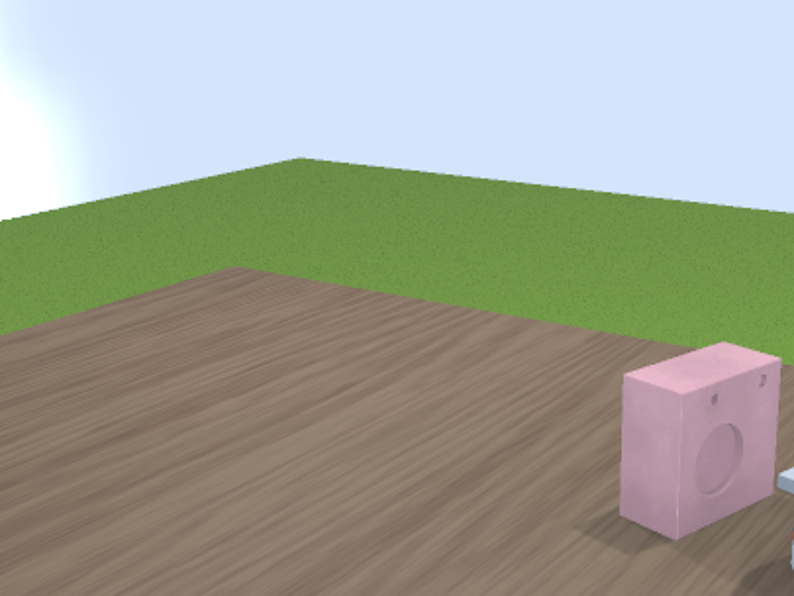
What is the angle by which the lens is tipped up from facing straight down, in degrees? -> About 74 deg
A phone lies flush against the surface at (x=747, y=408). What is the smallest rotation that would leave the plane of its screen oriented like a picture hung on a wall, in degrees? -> About 0 deg
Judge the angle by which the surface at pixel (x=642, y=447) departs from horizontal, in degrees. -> About 90 deg
